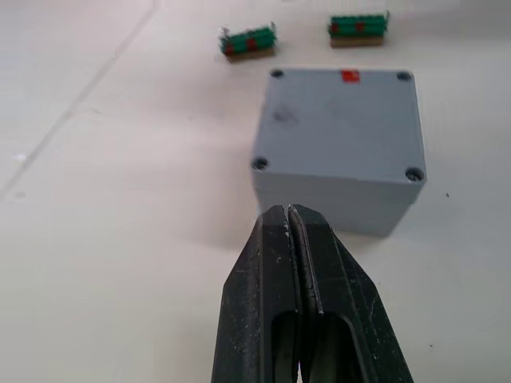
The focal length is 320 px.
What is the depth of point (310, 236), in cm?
7.3
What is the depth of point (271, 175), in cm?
13.2
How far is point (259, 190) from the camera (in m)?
0.15
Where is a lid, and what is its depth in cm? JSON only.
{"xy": [340, 124], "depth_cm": 14.0}
